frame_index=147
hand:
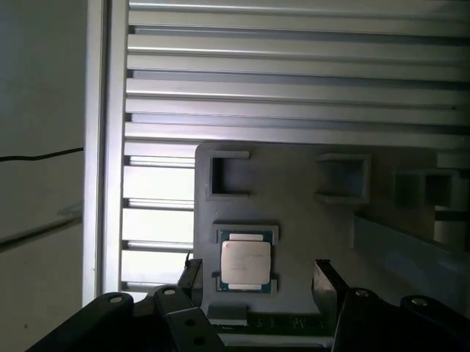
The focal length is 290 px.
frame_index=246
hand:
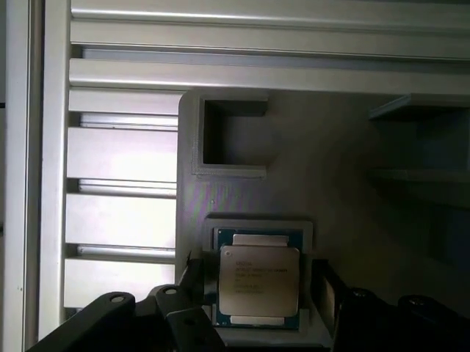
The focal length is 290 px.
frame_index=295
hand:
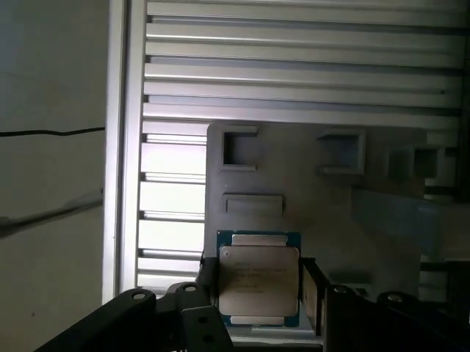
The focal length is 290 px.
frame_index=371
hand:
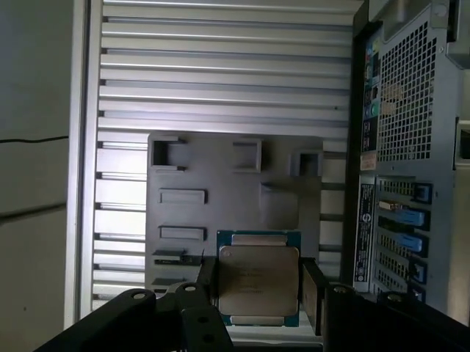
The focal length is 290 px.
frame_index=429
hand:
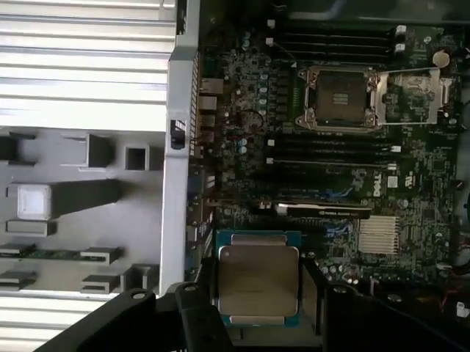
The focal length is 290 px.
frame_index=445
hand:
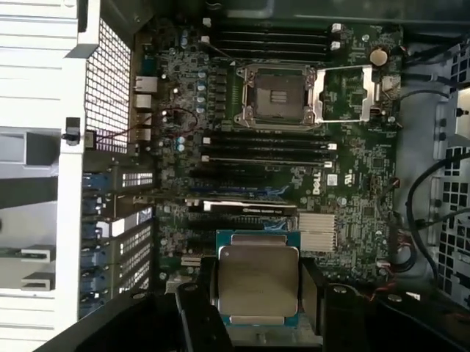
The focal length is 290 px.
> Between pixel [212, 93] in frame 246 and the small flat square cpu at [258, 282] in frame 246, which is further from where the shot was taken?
Between the small flat square cpu at [258, 282] in frame 246 and pixel [212, 93] in frame 246, the more distant from the lens is the small flat square cpu at [258, 282] in frame 246.
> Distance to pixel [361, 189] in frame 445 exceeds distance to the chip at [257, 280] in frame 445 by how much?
From the camera, pixel [361, 189] in frame 445 is more distant than the chip at [257, 280] in frame 445 by 190 mm.
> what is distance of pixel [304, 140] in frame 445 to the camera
The estimated depth of pixel [304, 140] in frame 445 from the camera is 342 mm.
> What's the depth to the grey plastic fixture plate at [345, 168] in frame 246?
Seen from the camera, the grey plastic fixture plate at [345, 168] in frame 246 lies at a depth of 164 mm.
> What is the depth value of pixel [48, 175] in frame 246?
Along the camera's viewing axis, pixel [48, 175] in frame 246 is 172 mm out.
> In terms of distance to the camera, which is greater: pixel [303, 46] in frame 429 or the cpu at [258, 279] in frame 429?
Comparing how far pixel [303, 46] in frame 429 and the cpu at [258, 279] in frame 429 are from the camera, the farther is pixel [303, 46] in frame 429.
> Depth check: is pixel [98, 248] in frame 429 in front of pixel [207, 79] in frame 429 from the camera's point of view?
nope
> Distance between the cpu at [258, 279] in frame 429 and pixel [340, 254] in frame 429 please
In the real scene, the cpu at [258, 279] in frame 429 and pixel [340, 254] in frame 429 are separated by 226 mm, point to point.
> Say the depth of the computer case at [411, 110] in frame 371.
As far as I can tell, the computer case at [411, 110] in frame 371 is 246 mm from the camera.
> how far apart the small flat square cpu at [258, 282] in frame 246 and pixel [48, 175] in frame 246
Pixel [48, 175] in frame 246 lies at a distance from the small flat square cpu at [258, 282] in frame 246 of about 138 mm.
